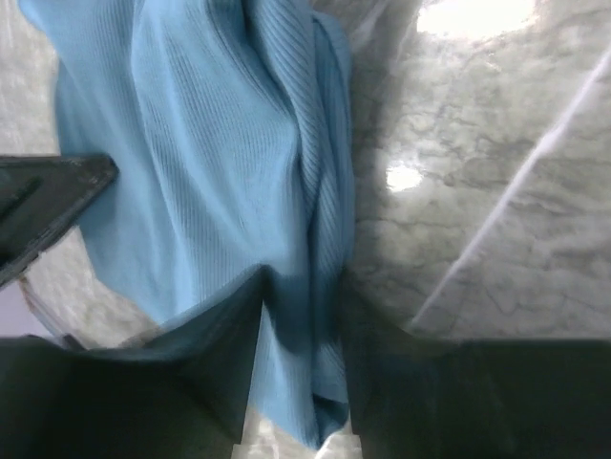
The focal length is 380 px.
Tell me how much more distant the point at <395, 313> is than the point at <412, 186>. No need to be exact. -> 22 mm.
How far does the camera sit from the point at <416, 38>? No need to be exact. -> 102 mm.
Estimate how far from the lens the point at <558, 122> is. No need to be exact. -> 88 mm.
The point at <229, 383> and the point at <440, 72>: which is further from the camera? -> The point at <440, 72>.
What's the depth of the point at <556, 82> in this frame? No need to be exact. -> 86 mm.
